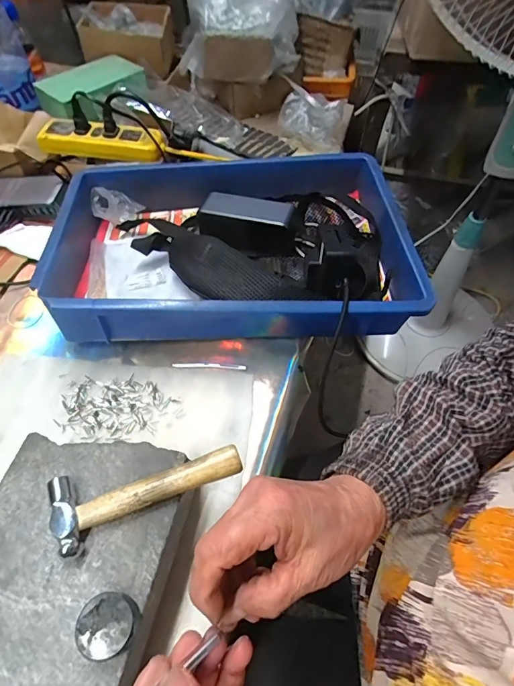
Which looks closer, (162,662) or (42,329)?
(162,662)

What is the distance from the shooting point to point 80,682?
0.27 metres

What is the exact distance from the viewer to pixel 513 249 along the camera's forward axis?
1.28 m

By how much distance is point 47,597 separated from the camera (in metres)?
0.29

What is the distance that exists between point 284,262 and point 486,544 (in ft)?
1.35

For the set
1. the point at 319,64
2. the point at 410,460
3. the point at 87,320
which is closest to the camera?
the point at 410,460

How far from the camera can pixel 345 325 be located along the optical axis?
45.0cm

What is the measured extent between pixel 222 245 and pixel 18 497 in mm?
346

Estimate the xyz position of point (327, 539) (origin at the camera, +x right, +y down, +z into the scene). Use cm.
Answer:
(3.9, 11.0, 22.6)

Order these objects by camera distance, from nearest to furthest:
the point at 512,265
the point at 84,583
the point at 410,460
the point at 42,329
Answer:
the point at 410,460 → the point at 84,583 → the point at 42,329 → the point at 512,265

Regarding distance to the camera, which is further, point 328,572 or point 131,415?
point 131,415

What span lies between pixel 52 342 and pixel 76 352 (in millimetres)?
33

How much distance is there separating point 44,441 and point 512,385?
1.306 ft

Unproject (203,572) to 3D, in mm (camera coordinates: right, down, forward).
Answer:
(-27, 116, 203)

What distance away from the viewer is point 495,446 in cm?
31.3

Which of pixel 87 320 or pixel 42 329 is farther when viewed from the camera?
pixel 42 329

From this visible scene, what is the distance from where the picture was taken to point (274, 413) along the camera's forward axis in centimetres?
43.6

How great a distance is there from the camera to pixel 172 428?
42.7cm

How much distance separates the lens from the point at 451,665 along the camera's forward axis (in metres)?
0.24

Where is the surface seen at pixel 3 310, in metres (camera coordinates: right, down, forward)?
(-0.323, -0.041, 0.512)

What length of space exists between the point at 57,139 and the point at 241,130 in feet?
1.07

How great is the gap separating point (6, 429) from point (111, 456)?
15.4 centimetres

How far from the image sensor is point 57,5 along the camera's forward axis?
6.756ft
